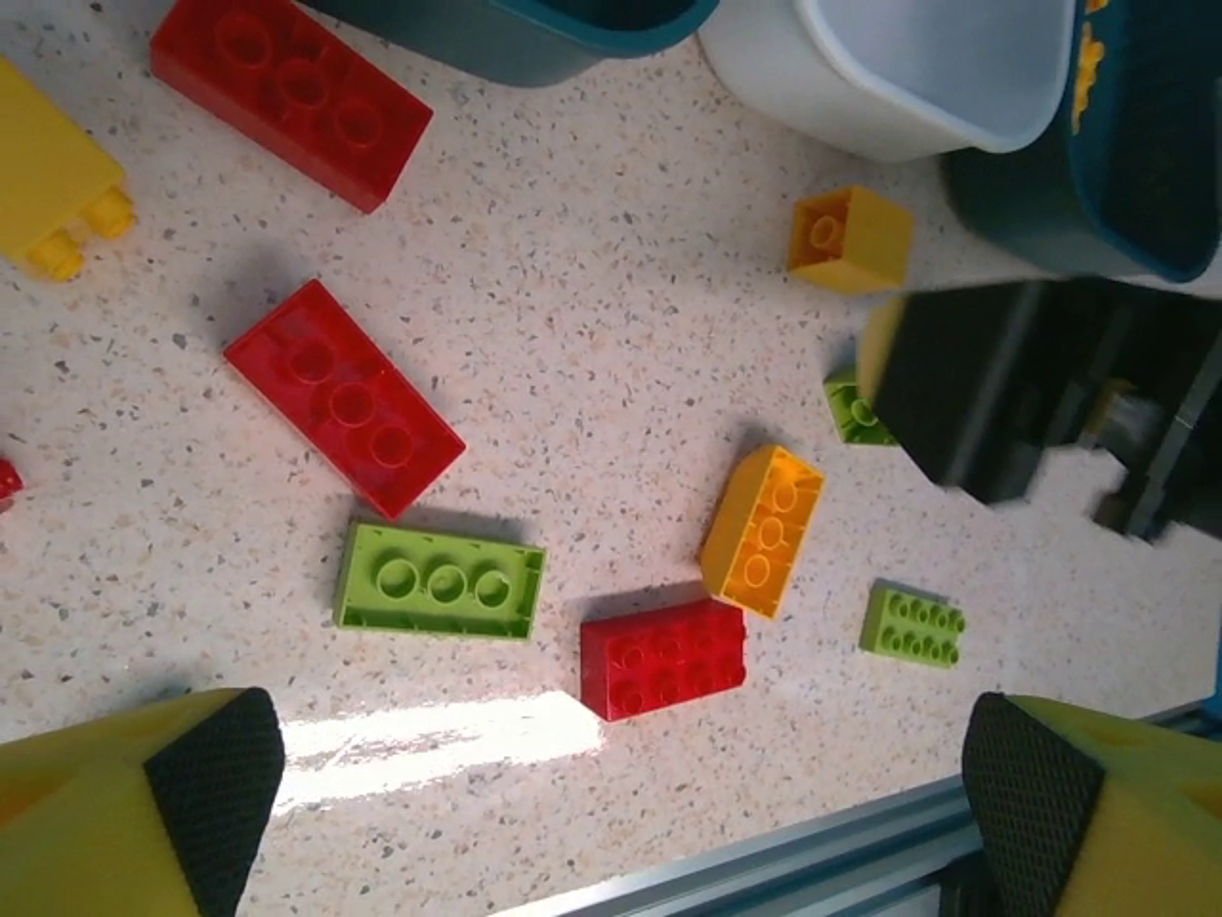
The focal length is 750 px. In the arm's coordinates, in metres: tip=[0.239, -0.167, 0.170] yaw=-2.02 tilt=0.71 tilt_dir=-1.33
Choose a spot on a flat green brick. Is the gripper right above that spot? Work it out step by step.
Flat green brick: pixel (438, 579)
Going straight down, the gripper lands at: (343, 552)
Gap right in the picture ~ 0.030 m
Gap up in the picture ~ -0.012 m
Picture right, in the arm's axes = (cos(yaw), sin(yaw)) = (cos(-2.02), sin(-2.02)) = (-0.434, -0.901)
Picture up, in the arm's axes = (-sin(yaw), cos(yaw)) = (0.901, -0.434)
Move = gap right * picture right + gap up * picture up = 0.030 * (-0.434, -0.901) + (-0.012) * (0.901, -0.434) = (-0.024, -0.022) m
Target = tip + move = (0.239, -0.167) + (-0.024, -0.022) = (0.215, -0.189) m
Length of the move = sqrt((-0.024)**2 + (-0.022)**2) = 0.033 m
Lined up (within 0.02 m)? 0.033 >= 0.02, so no
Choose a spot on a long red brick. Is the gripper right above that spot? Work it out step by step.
Long red brick: pixel (344, 398)
Going straight down, the gripper lands at: (343, 552)
Gap right in the picture ~ -0.002 m
Gap up in the picture ~ 0.045 m
Picture right, in the arm's axes = (cos(yaw), sin(yaw)) = (cos(-2.02), sin(-2.02)) = (-0.434, -0.901)
Picture up, in the arm's axes = (-sin(yaw), cos(yaw)) = (0.901, -0.434)
Move = gap right * picture right + gap up * picture up = -0.002 * (-0.434, -0.901) + 0.045 * (0.901, -0.434) = (0.041, -0.018) m
Target = tip + move = (0.239, -0.167) + (0.041, -0.018) = (0.280, -0.185) m
Length of the move = sqrt(0.041**2 + (-0.018)**2) = 0.045 m
Lined up (within 0.02 m)? 0.045 >= 0.02, so no
